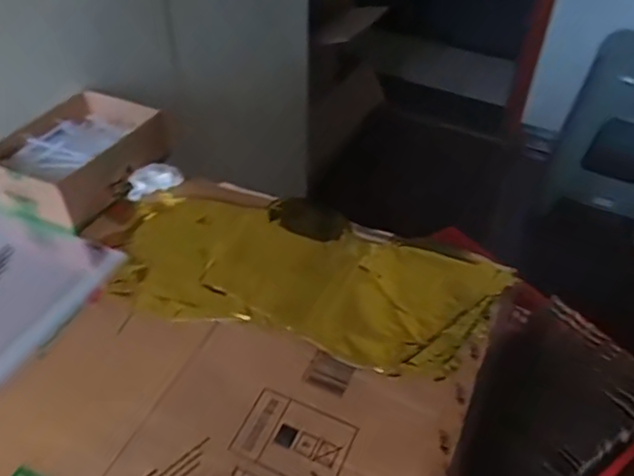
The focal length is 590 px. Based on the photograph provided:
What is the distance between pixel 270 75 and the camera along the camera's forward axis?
1.204 meters

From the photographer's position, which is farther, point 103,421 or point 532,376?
point 532,376

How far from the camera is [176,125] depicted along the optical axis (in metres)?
1.214

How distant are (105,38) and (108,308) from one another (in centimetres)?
54.9

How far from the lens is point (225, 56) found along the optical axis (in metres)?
1.137

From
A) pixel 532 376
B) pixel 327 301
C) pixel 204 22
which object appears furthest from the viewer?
pixel 204 22

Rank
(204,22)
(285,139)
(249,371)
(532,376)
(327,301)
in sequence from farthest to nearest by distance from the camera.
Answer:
(285,139) > (204,22) > (532,376) > (327,301) > (249,371)

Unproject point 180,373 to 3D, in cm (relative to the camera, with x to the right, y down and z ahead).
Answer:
(-12.4, 12.3, 53.6)

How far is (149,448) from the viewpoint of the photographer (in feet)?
1.595

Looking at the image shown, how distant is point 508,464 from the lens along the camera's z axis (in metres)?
0.750

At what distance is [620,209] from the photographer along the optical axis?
2.202m

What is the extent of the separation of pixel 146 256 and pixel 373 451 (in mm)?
328

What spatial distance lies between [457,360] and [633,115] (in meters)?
2.187

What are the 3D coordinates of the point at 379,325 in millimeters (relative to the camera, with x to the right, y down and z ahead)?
(62, 87, 589)

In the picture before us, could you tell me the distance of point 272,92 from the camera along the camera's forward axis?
1.237 m

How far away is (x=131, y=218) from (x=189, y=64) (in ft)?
1.705

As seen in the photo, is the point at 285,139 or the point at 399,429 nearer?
the point at 399,429

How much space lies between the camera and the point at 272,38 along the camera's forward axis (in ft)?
4.050

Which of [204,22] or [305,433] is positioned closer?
[305,433]

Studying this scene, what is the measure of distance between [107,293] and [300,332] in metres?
0.204

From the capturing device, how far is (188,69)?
114.3 centimetres

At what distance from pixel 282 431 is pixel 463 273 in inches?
10.85

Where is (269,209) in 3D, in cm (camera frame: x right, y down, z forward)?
(-5.8, -3.5, 71.5)
